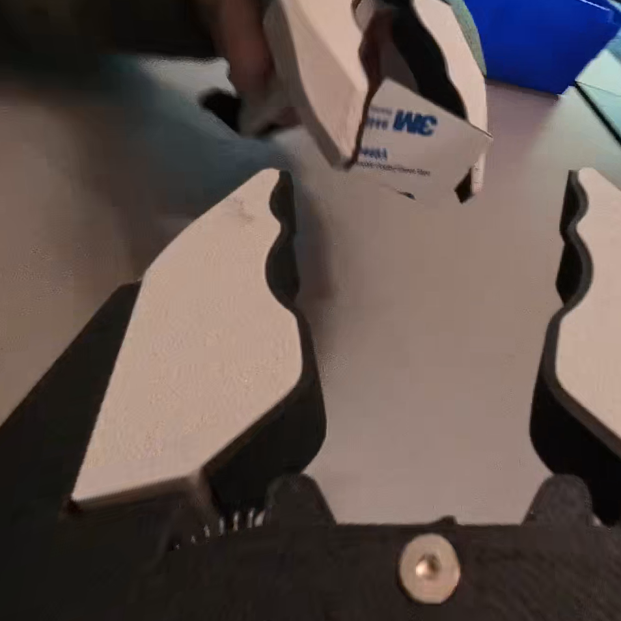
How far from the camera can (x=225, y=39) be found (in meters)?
0.201

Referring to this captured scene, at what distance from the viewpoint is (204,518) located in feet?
0.242

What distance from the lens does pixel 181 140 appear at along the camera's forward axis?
0.286 m

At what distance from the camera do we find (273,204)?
0.112 meters

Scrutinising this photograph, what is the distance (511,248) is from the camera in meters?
0.308

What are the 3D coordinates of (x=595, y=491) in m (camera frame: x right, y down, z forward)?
(0.038, 0.024, 0.069)

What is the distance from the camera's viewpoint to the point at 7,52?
275 mm

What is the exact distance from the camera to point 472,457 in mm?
218

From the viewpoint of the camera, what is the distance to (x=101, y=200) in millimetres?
249

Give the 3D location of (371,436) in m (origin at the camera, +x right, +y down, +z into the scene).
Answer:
(0.026, 0.045, 0.213)

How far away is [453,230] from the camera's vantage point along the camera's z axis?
11.92 inches

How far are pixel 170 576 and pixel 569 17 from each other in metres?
0.516

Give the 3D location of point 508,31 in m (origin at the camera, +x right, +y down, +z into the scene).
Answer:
(0.178, -0.254, 0.414)
